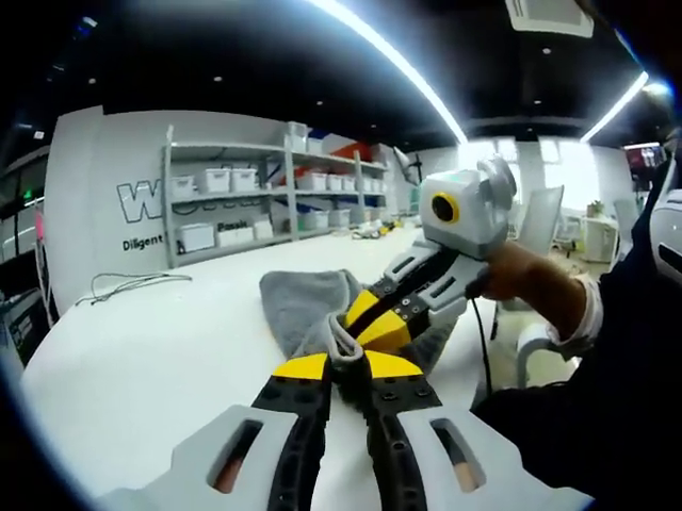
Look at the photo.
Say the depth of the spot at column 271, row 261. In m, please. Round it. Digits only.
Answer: 0.9
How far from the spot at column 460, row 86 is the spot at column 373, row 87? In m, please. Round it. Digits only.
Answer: 1.6
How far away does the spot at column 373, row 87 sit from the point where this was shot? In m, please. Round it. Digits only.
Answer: 2.9
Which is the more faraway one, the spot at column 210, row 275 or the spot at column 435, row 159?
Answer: spot at column 435, row 159
